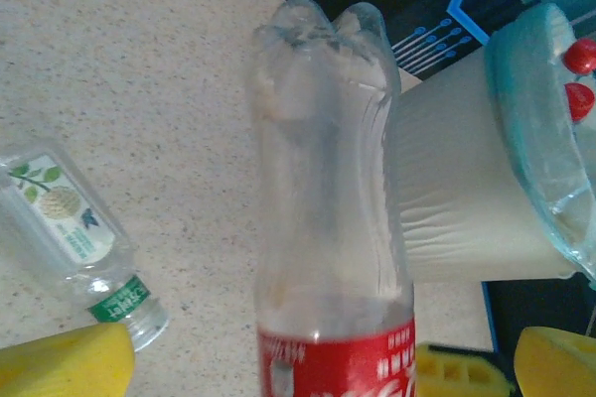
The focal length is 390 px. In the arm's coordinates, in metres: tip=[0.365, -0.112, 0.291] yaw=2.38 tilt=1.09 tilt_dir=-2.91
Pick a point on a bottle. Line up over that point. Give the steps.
Bottle: pixel (57, 224)
Spot straight below the gripper: (49, 346)
Offset right in the picture ≈ -0.024 m, ignoring height (the point only appears right of the landing spot because of the viewpoint)
Offset up in the picture ≈ 0.075 m
Picture right, in the arm's axes = (cos(yaw), sin(yaw)) = (cos(2.38), sin(2.38)) = (-0.724, 0.690)
Picture up, in the arm's axes = (-sin(yaw), cos(yaw)) = (-0.690, -0.724)
Move = offset right * picture right + offset up * picture up = -0.024 * (-0.724, 0.690) + 0.075 * (-0.690, -0.724) = (-0.034, -0.071) m
Target = tip + move = (0.365, -0.112) + (-0.034, -0.071) = (0.331, -0.183) m
Distance to move = sqrt((-0.034)^2 + (-0.071)^2) = 0.079 m
Lined up already (within 0.02 m)? 0.079 >= 0.02, so no
